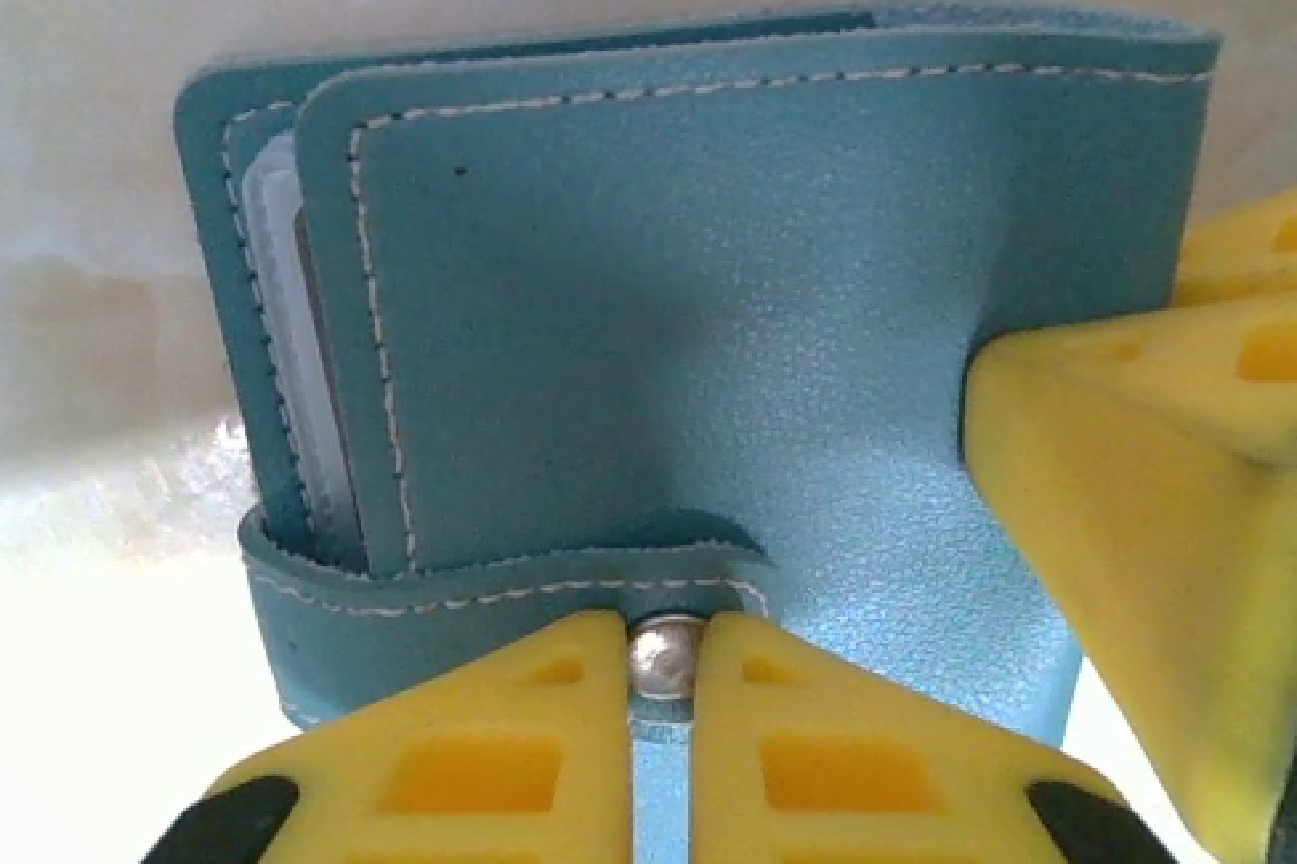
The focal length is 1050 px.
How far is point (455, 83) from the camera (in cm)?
7.2
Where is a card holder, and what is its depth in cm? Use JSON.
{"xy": [607, 317], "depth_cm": 8.2}
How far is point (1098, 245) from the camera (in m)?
0.086
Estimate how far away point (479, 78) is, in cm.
7.2
